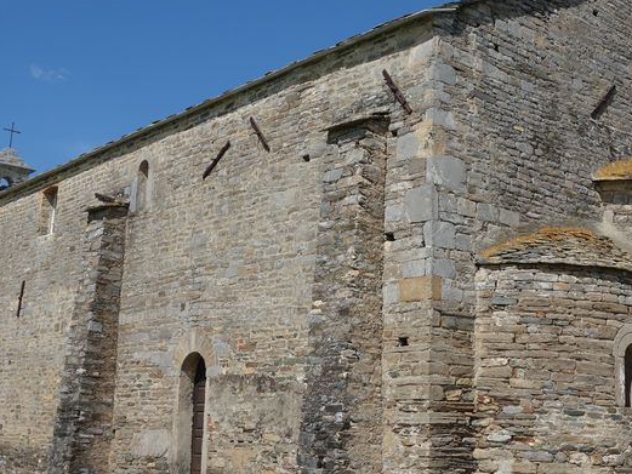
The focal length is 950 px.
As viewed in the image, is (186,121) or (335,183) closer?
(335,183)

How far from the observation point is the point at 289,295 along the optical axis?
14.8 metres

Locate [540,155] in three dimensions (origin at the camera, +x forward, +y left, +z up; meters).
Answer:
(13.56, -3.28, 1.18)

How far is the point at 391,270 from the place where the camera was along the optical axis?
42.1 feet

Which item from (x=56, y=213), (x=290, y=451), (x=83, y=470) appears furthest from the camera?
(x=56, y=213)

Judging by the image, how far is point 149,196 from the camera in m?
19.2

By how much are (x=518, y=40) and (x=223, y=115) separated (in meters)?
5.99

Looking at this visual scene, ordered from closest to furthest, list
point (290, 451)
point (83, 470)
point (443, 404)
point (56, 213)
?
1. point (443, 404)
2. point (290, 451)
3. point (83, 470)
4. point (56, 213)

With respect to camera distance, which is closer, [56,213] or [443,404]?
[443,404]

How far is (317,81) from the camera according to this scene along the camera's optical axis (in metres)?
15.3

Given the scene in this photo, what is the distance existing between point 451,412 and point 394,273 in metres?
2.00

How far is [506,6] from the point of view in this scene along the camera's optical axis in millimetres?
13701

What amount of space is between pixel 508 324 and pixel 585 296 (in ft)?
3.46

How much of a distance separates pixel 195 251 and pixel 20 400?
7.80m

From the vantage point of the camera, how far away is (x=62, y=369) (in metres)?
19.9

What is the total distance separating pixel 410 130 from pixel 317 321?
292 cm

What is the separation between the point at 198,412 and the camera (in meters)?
17.0

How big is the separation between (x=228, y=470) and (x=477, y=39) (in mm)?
7780

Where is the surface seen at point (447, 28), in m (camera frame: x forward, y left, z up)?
(13.01, -1.83, 2.92)

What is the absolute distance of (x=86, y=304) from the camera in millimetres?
19159

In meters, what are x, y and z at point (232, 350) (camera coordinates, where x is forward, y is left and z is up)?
(15.83, 1.35, -1.85)

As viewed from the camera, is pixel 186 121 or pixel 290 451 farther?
pixel 186 121

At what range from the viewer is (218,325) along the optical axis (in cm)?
1629
